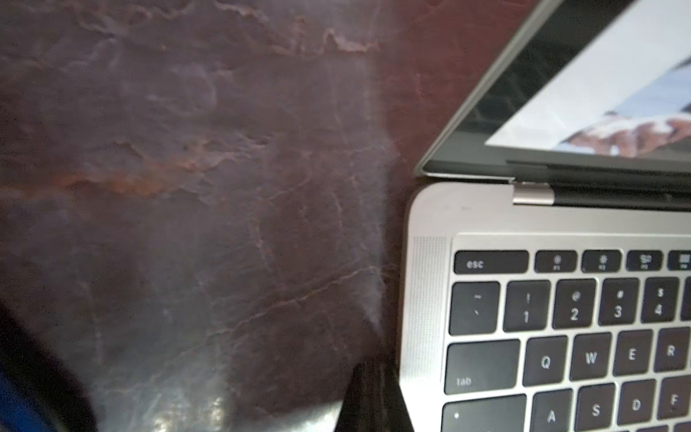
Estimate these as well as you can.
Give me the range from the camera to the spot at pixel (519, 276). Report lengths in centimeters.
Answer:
9.7 cm
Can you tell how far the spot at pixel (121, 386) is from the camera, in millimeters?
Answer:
93 mm
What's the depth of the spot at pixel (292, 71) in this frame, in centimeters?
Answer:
8.8 cm
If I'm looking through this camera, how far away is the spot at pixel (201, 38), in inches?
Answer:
3.3 in
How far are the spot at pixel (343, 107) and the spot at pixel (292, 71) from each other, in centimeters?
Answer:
1.7 cm
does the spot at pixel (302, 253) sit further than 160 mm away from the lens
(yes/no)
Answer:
no
